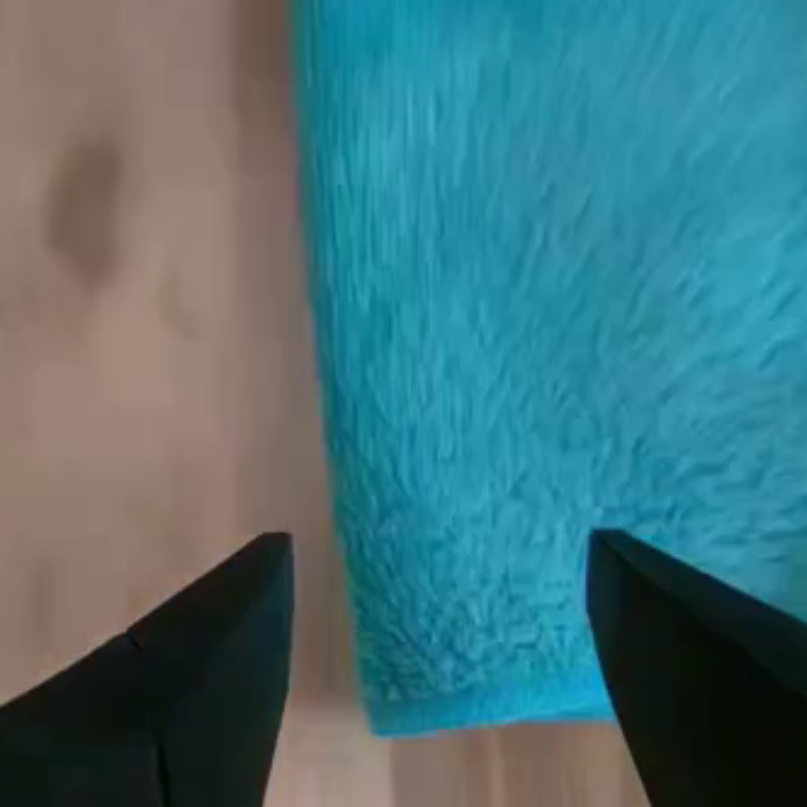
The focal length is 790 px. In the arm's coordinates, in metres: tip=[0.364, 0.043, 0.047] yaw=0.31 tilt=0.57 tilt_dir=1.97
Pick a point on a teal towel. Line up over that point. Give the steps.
Teal towel: at (696, 331)
Where the gripper would land: (440, 576)
Gap right in the picture ≈ 0.054 m
Gap up in the picture ≈ 0.049 m
Picture right, in the arm's axes = (cos(yaw), sin(yaw)) = (cos(0.31), sin(0.31)) = (0.952, 0.305)
Picture up, in the arm's axes = (-sin(yaw), cos(yaw)) = (-0.305, 0.952)
Move = gap right × picture right + gap up × picture up = 0.054 × (0.952, 0.305) + 0.049 × (-0.305, 0.952) = (0.036, 0.063) m
New position = tip + move = (0.364, 0.043) + (0.036, 0.063) = (0.400, 0.106) m
Distance to move = √(0.036² + 0.063²) = 0.073 m
Lined up already (within 0.02 m)? 0.073 ≥ 0.02, so no
